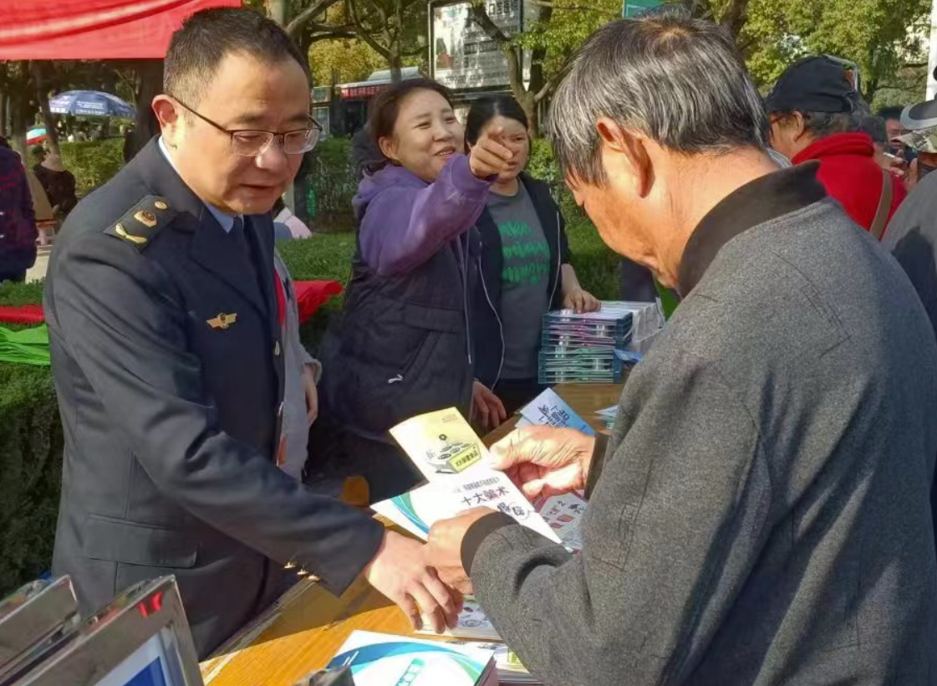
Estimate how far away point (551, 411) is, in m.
2.674
